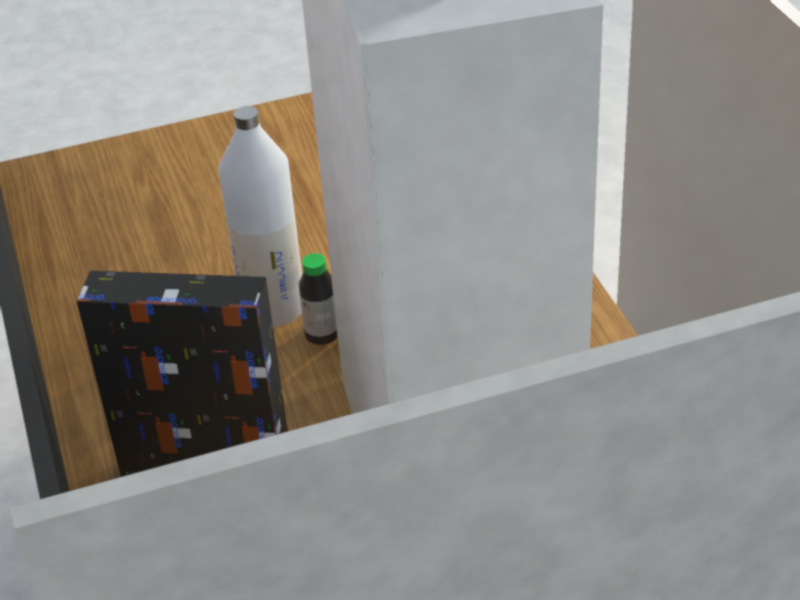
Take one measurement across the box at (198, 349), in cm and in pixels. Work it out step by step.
Actual size ~ 20.8 cm
Edge pixels: (95, 376), (273, 331)
Size in the image = sqrt((273 - 95)**2 + (376 - 331)**2) = 184 px
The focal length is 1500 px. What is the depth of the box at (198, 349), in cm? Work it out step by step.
Depth = focal length * actual size / size in the image = 1500 * 20.8 / 184 = 169.6 cm
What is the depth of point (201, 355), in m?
1.631
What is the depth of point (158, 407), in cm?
169.2
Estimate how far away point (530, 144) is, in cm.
131.4
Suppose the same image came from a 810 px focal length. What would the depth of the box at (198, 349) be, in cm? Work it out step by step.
Depth = focal length * actual size / size in the image = 810 * 20.8 / 184 = 91.6 cm
